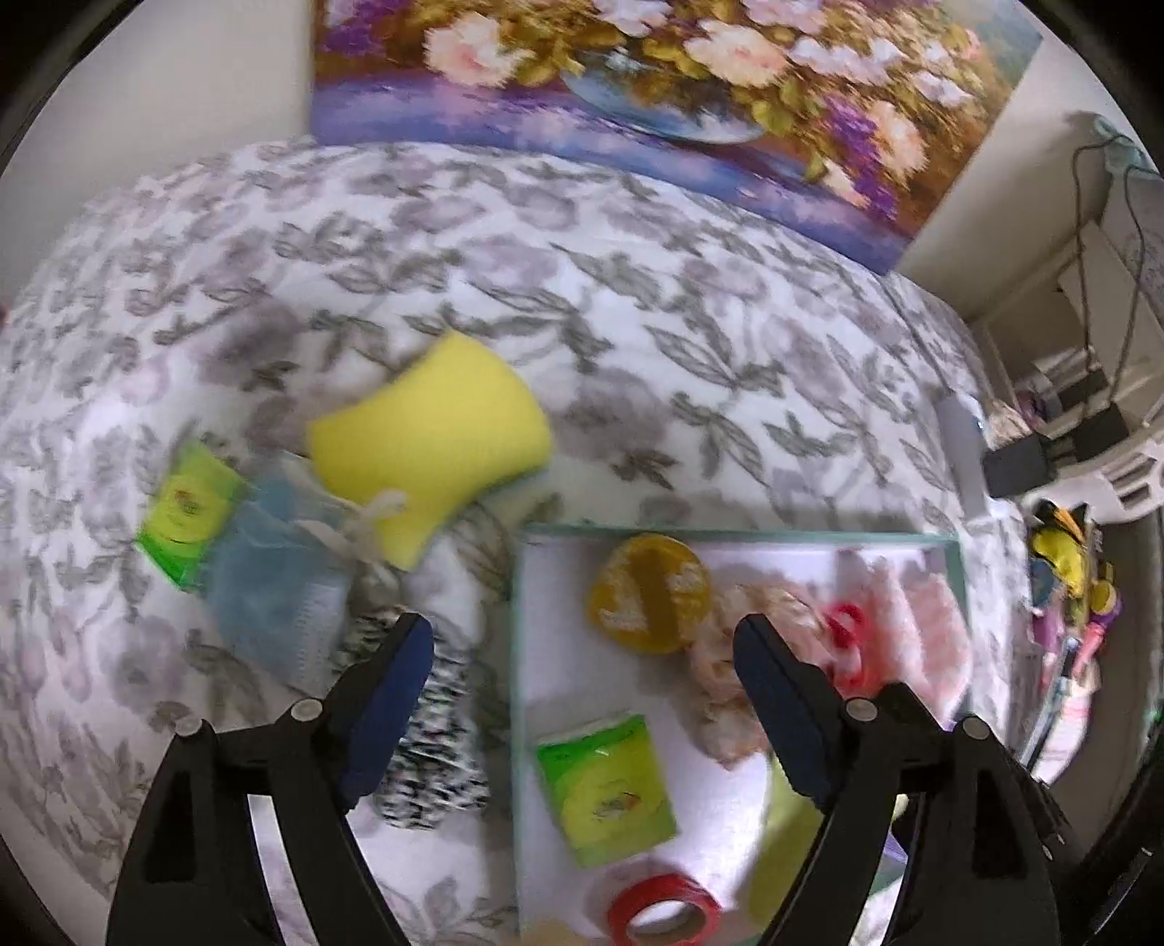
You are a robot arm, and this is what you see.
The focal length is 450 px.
(1) Which lies at the greater depth: the round amber soap or the floral cloth?
A. the round amber soap
B. the floral cloth
Solution: B
(2) Quick check: width of the round amber soap?
A. 27 millimetres
B. 91 millimetres
C. 15 millimetres
D. 50 millimetres
Solution: D
(3) Is the black-and-white patterned soft roll nearer the camera than the shallow green-edged box, or is it the reverse?
A. the shallow green-edged box
B. the black-and-white patterned soft roll
Solution: B
(4) What is the distance between the camera and the thick yellow sponge?
A. 373 millimetres
B. 82 millimetres
C. 797 millimetres
D. 174 millimetres
Solution: D
